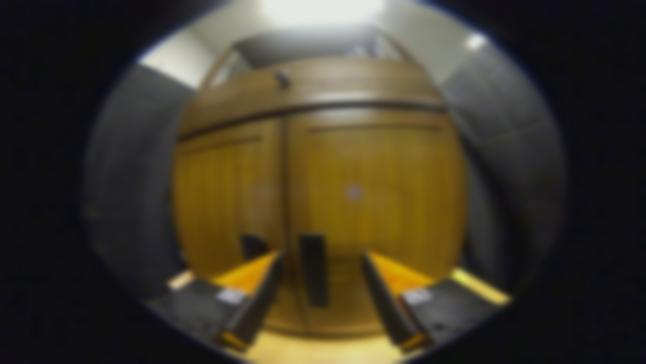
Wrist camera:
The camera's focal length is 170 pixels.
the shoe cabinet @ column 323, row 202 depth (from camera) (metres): 0.194
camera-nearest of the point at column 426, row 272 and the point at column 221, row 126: point at column 426, row 272
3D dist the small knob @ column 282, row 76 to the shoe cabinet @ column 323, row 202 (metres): 0.226
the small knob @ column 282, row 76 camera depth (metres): 0.193
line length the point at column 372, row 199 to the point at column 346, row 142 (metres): 0.086
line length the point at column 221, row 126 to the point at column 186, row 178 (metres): 0.124
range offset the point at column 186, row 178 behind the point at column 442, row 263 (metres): 0.041
